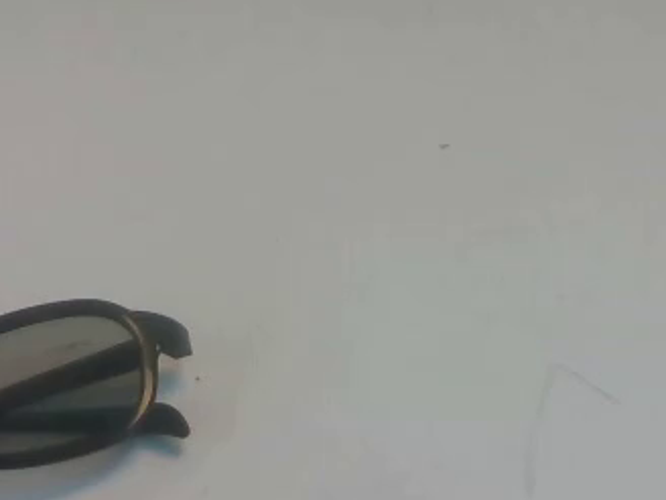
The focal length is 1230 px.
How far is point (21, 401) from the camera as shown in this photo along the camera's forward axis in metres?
0.332

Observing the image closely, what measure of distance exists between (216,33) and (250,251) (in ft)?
0.560

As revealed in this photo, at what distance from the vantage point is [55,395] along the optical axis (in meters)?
0.334

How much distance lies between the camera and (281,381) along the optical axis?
36.3 centimetres

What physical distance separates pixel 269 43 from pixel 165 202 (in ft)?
0.393

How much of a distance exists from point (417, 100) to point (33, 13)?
22.1 cm

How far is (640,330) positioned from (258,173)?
0.542 feet

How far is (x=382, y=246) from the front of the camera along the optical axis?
0.409 m

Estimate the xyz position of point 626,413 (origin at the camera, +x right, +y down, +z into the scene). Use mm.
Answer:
(79, 44, 328)

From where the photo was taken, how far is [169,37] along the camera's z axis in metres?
0.563

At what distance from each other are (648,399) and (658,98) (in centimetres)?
16.0

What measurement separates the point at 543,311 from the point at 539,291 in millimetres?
10

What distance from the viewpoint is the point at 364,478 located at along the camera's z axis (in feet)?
1.063

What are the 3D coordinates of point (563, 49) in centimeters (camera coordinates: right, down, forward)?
(9.1, -7.9, 49.6)

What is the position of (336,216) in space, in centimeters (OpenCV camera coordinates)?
(0.1, -1.2, 42.8)

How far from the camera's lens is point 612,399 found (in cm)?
33.3

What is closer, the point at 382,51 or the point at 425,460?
the point at 425,460

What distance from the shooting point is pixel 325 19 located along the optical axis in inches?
21.76

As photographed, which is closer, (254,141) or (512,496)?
(512,496)

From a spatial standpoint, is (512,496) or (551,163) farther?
(551,163)

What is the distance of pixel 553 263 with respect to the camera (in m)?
0.387
